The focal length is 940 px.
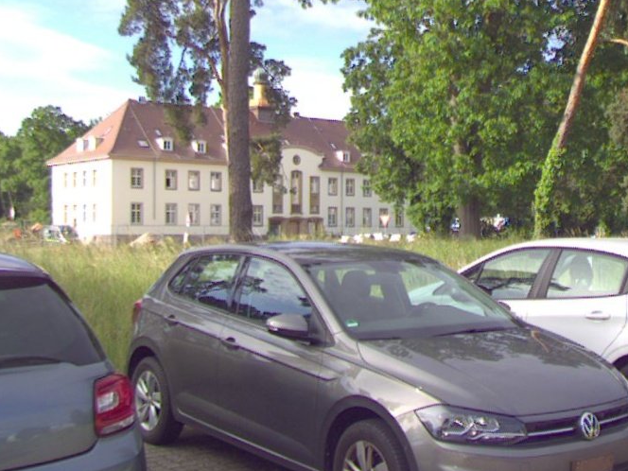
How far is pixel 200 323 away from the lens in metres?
6.19

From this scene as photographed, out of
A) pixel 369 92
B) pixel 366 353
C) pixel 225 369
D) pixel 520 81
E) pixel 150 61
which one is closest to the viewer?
pixel 366 353

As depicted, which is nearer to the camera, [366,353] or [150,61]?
[366,353]

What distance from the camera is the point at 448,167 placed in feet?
148

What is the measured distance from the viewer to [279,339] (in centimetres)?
559

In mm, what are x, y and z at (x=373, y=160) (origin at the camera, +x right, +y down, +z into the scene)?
(4912, -5836, 75621)

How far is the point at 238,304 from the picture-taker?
238 inches

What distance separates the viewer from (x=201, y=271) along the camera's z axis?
22.0 feet

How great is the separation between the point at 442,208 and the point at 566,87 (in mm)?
26982

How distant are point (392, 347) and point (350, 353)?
273mm

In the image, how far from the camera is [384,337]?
5.13 metres

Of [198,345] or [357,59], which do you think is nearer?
[198,345]

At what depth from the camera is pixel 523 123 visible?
144ft

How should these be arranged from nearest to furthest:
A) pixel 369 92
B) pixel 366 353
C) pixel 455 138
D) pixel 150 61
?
pixel 366 353
pixel 455 138
pixel 150 61
pixel 369 92

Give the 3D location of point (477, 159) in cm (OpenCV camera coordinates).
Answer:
(781, -347, 4403)

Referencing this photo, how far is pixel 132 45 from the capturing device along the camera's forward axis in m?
52.4

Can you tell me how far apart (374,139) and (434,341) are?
7227 cm

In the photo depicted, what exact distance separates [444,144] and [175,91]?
59.1ft

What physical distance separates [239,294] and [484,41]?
38.5 meters

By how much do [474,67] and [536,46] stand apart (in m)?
6.14

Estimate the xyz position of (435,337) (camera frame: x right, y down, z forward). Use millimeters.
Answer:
(681, 542, 5159)

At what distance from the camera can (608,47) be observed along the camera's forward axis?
4287cm

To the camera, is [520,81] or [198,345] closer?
[198,345]
